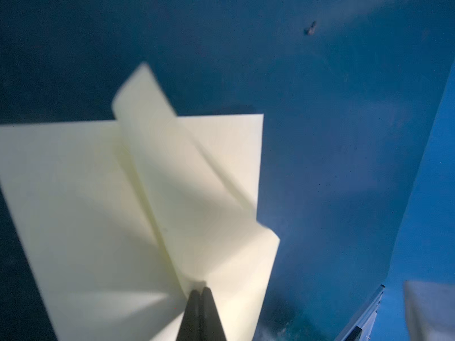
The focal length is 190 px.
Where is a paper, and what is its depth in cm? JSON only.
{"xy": [107, 192], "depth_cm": 6.8}
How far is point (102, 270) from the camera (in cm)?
7.3
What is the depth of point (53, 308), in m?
0.07
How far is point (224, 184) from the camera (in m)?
0.10
